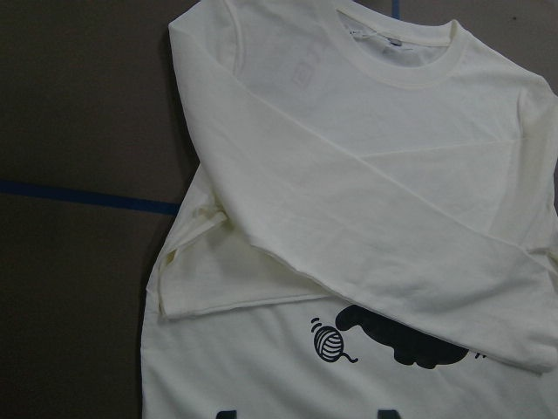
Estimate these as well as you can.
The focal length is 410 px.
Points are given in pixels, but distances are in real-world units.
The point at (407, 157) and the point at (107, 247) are 30.5 centimetres apart.
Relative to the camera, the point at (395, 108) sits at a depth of 43.9 centimetres.
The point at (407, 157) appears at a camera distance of 43.1 centimetres.
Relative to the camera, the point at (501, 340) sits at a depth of 41.5 centimetres.
